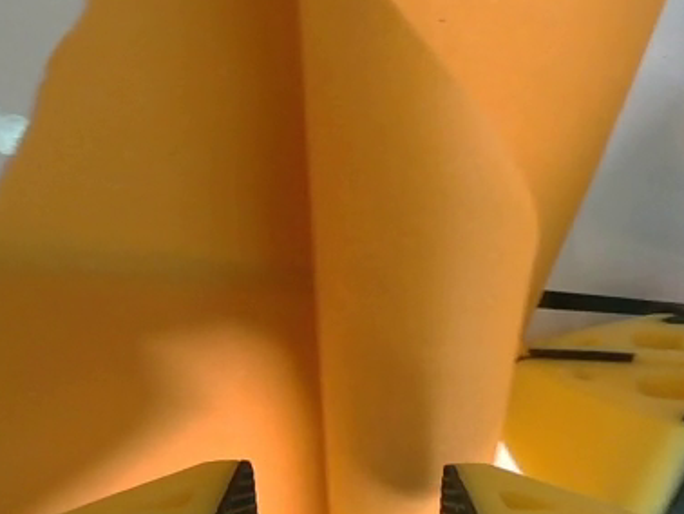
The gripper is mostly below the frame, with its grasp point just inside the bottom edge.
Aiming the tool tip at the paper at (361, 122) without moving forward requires two millimetres right and forty millimetres up.
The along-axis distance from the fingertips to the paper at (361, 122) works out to thirty-three millimetres.
